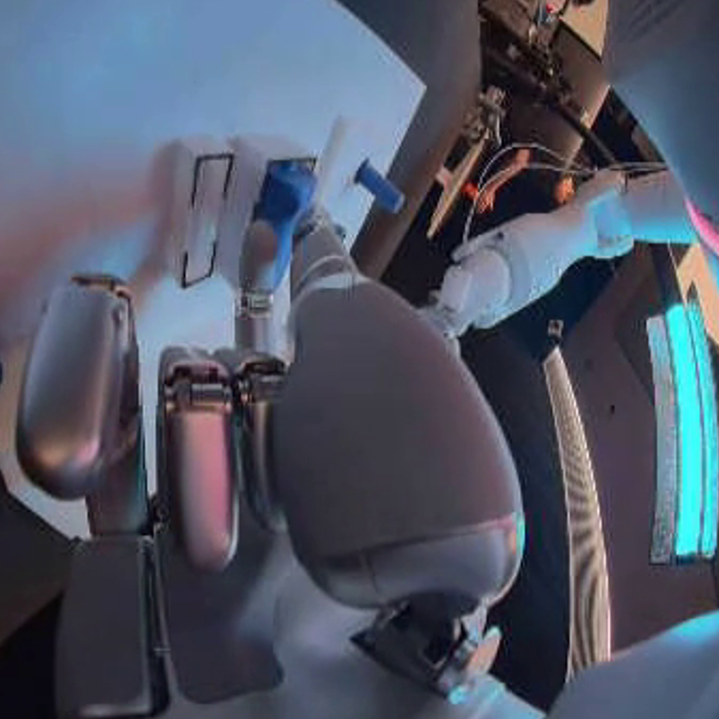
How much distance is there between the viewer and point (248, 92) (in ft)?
0.308

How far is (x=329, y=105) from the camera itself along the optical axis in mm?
146

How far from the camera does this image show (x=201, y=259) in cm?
11.7

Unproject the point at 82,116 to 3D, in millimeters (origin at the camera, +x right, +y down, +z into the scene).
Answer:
(-78, -56, 43)

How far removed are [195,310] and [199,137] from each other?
9.2cm

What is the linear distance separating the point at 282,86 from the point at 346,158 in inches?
3.95

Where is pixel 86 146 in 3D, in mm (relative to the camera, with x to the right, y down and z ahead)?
(-82, -51, 50)

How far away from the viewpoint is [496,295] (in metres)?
0.407

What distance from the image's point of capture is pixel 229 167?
9.7cm

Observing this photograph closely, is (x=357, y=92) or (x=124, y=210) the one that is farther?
(x=357, y=92)

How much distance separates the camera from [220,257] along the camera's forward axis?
0.127 meters

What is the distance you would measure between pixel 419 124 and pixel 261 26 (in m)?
0.297

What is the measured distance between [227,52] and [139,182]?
53 millimetres

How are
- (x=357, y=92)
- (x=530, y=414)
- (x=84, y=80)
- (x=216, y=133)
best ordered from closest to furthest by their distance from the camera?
(x=84, y=80)
(x=216, y=133)
(x=357, y=92)
(x=530, y=414)

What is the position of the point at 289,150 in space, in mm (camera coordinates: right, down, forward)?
(-32, -82, 122)

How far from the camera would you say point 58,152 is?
43 mm

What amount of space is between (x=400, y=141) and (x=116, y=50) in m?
0.304

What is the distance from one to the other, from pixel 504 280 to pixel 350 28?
0.372 metres

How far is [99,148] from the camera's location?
0.178 feet

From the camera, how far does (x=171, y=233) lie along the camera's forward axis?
0.338 feet

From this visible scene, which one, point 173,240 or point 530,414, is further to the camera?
point 530,414

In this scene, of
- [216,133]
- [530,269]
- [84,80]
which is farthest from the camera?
[530,269]

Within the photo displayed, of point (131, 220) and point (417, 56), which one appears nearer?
point (131, 220)
